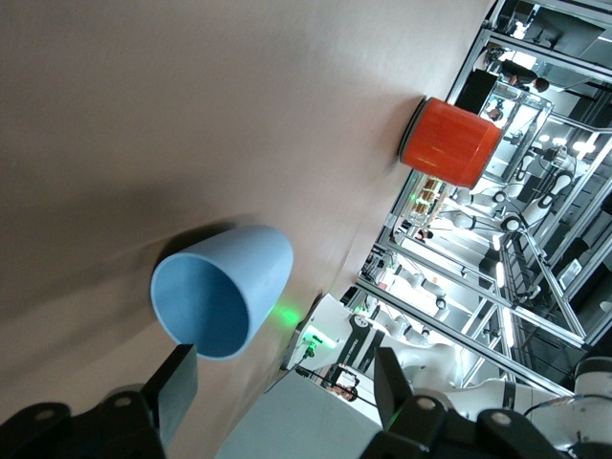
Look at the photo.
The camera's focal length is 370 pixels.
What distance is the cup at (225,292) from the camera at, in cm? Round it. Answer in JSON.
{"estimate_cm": 29}
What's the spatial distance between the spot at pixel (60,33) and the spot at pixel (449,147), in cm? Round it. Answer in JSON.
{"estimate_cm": 88}
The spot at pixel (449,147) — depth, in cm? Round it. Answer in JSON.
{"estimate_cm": 88}
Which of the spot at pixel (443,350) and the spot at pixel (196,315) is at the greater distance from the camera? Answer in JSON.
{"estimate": "spot at pixel (443,350)"}
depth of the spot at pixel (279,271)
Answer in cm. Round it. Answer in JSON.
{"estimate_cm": 29}
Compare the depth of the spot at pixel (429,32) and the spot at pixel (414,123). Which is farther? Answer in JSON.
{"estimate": "spot at pixel (414,123)"}
